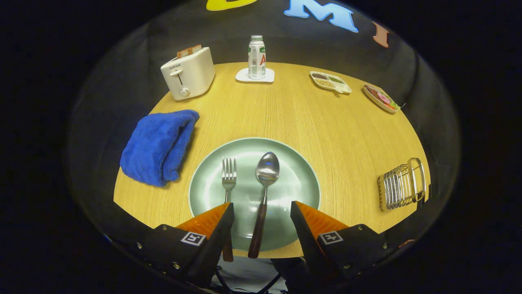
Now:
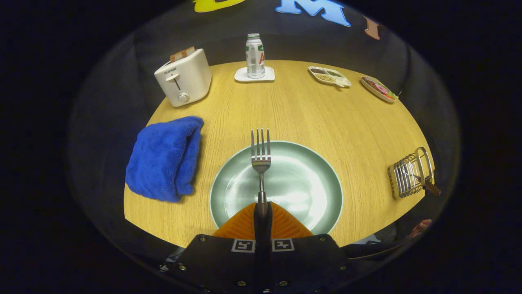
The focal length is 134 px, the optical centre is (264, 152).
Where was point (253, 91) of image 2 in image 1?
[251, 91]
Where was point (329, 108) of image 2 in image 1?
[323, 112]
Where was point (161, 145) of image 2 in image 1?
[156, 132]
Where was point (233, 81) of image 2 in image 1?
[234, 81]
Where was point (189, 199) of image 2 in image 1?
[174, 185]
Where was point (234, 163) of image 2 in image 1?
[219, 156]
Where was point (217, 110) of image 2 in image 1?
[213, 106]
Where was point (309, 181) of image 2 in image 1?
[290, 181]
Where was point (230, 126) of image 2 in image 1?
[223, 122]
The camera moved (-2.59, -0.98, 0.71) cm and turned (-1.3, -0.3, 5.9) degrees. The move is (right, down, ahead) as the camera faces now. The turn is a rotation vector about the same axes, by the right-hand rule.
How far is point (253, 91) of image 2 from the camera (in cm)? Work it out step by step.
In image 1: (251, 91)
Lens distortion: too large to triangulate
Estimated depth: about 33.0 cm
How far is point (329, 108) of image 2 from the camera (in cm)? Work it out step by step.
In image 1: (323, 112)
Lens distortion: too large to triangulate
Estimated depth: about 29.8 cm
